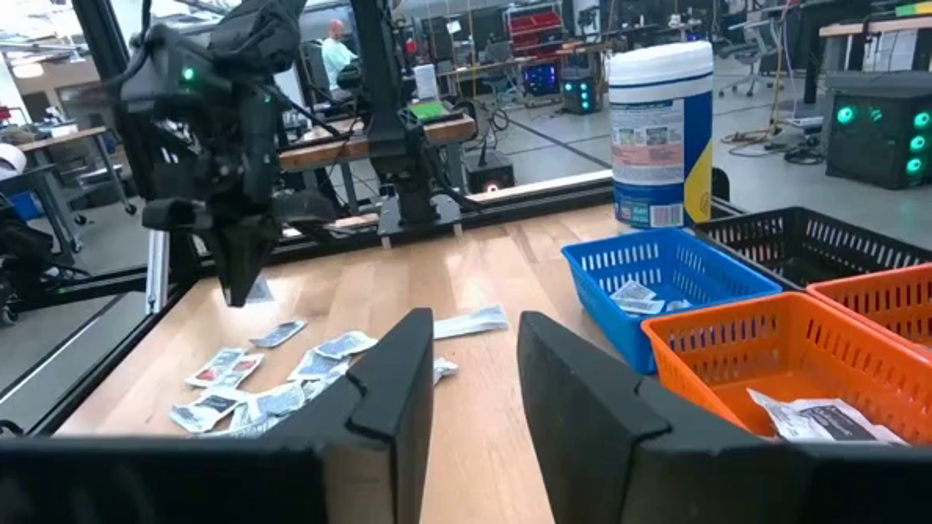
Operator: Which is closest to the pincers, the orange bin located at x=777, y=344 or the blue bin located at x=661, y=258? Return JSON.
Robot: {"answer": "orange bin"}
